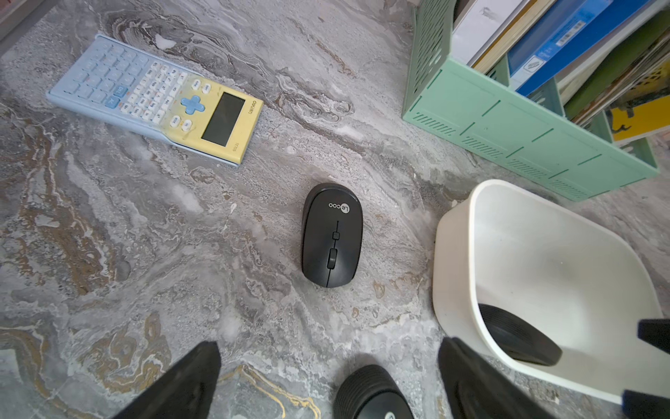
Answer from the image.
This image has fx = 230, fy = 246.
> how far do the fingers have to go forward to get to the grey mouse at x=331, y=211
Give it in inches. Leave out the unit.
5.1
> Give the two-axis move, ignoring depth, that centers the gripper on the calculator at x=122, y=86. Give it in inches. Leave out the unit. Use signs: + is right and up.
-7.4, 3.5
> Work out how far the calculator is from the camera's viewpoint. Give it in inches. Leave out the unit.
8.4
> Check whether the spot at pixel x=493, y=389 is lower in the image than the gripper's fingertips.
yes
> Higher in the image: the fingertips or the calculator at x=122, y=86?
the calculator at x=122, y=86
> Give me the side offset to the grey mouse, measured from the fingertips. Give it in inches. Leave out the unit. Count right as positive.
0.1
